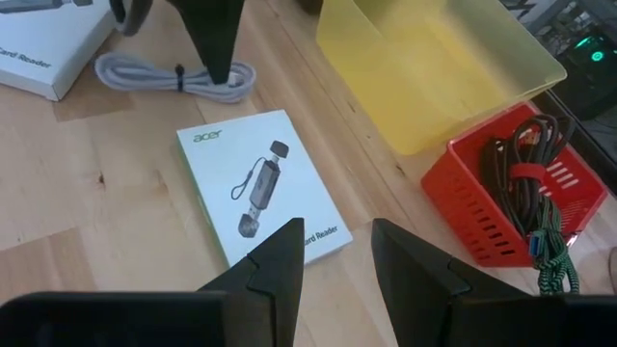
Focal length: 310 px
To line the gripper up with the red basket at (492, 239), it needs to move 129 mm to the right.
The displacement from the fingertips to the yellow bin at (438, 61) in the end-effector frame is 156 mm to the right, 52 mm up and 336 mm forward.
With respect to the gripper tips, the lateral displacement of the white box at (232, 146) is 64 mm to the left.
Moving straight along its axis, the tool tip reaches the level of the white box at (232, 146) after 115 mm.
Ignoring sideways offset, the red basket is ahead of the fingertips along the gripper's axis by 110 mm.
